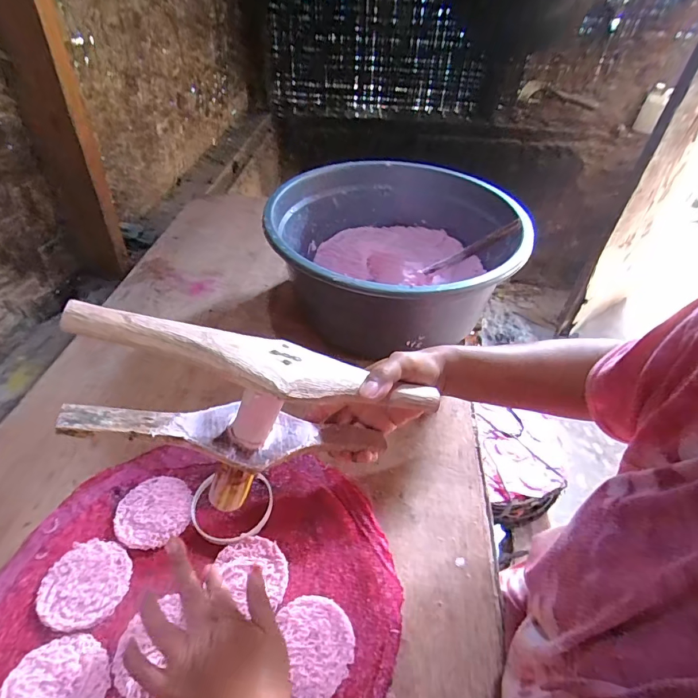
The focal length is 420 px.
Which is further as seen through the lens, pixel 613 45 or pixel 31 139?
pixel 613 45

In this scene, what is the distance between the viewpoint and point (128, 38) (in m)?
0.96

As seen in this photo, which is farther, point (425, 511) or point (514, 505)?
point (514, 505)

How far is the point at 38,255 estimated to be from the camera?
81.7 cm

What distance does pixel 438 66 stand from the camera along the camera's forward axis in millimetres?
1836

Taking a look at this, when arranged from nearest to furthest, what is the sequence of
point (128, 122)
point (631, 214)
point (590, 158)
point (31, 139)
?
point (31, 139)
point (128, 122)
point (631, 214)
point (590, 158)

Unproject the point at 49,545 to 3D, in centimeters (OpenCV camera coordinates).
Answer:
(-31.2, 20.4, 43.6)

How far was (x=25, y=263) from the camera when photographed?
2.576 feet

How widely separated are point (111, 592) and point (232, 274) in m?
0.57

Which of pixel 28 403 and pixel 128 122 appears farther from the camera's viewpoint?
pixel 128 122

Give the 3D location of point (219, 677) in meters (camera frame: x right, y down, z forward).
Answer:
(-0.095, 0.241, 0.308)

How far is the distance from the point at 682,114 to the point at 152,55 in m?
1.74

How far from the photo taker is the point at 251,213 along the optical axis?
40.28 inches

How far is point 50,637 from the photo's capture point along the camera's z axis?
38.1 centimetres

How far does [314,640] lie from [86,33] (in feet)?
3.68

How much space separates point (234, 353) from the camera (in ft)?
0.98

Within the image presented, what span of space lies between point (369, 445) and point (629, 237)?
2020 millimetres

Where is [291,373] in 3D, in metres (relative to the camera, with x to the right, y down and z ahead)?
(-0.043, 0.018, 0.312)

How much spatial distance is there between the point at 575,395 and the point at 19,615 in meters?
0.57

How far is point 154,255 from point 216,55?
1.05m

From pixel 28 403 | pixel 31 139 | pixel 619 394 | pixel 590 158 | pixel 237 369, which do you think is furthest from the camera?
pixel 590 158

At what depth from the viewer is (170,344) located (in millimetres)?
285

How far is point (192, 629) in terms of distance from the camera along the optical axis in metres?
0.34
